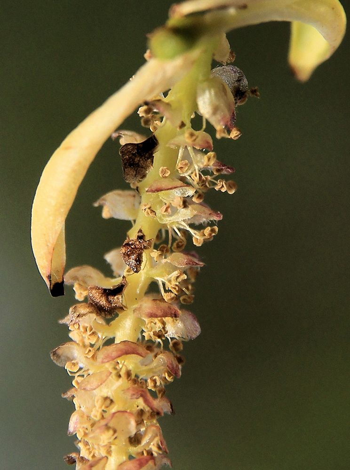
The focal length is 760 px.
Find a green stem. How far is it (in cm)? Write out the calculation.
Pixel: (162, 159)
Edge pixels: (119, 340), (209, 42)
Span in the image = √((209 - 119)² + (340 - 42)²) = 311 px
True span ≈ 1.6 cm
Distance from the camera = focal length · true span / span in the image = 760 · 1.6 / 311 = 3.9 cm
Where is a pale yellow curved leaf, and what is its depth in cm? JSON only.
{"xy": [82, 157], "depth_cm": 3.2}
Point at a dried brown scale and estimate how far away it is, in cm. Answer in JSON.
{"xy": [138, 159], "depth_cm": 3.9}
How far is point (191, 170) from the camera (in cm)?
3.9
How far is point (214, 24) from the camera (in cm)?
3.1
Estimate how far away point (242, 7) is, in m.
0.032
